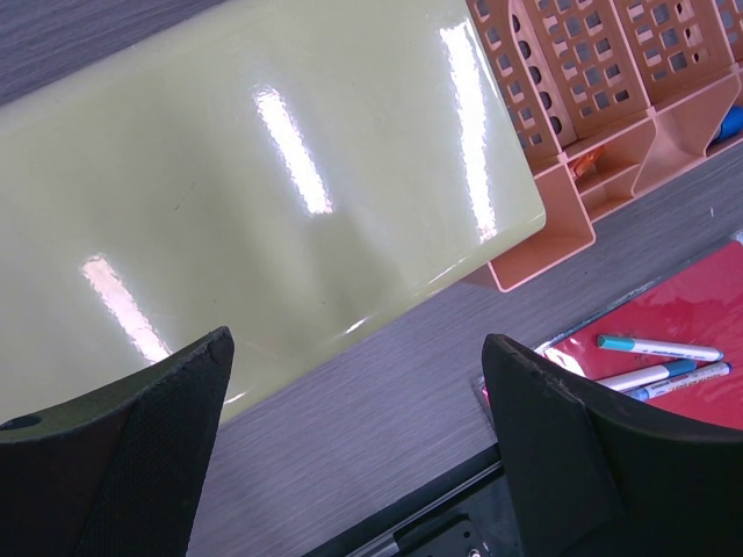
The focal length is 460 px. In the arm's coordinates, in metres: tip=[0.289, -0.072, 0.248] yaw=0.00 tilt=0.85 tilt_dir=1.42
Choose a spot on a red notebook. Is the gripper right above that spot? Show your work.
Red notebook: at (694, 308)
Going straight down, the gripper lands at: (343, 318)
Offset right in the picture ≈ 0.367 m
Offset up in the picture ≈ -0.019 m, after correcting for the viewing angle (in raw pixels, the point is above the landing spot)
Picture right, in the arm's axes = (cos(yaw), sin(yaw)) = (cos(0.00), sin(0.00)) = (1.000, 0.000)
Picture up, in the arm's axes = (-sin(yaw), cos(yaw)) = (0.000, 1.000)
Move = offset right × picture right + offset up × picture up = 0.367 × (1.000, 0.000) + (-0.019) × (0.000, 1.000) = (0.367, -0.019) m
Target = tip + move = (0.289, -0.072) + (0.367, -0.019) = (0.656, -0.091) m
Length of the move = √(0.367² + (-0.019)²) = 0.367 m
Lined up (within 0.02 m)? 0.367 ≥ 0.02, so no
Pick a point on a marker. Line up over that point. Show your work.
Marker: at (610, 342)
Going straight down, the gripper lands at: (343, 318)
Offset right in the picture ≈ 0.266 m
Offset up in the picture ≈ -0.049 m
Picture right, in the arm's axes = (cos(yaw), sin(yaw)) = (cos(0.00), sin(0.00)) = (1.000, 0.000)
Picture up, in the arm's axes = (-sin(yaw), cos(yaw)) = (0.000, 1.000)
Move = offset right × picture right + offset up × picture up = 0.266 × (1.000, 0.000) + (-0.049) × (0.000, 1.000) = (0.266, -0.049) m
Target = tip + move = (0.289, -0.072) + (0.266, -0.049) = (0.555, -0.121) m
Length of the move = √(0.266² + (-0.049)²) = 0.270 m
Lined up already (within 0.02 m)? 0.270 ≥ 0.02, so no
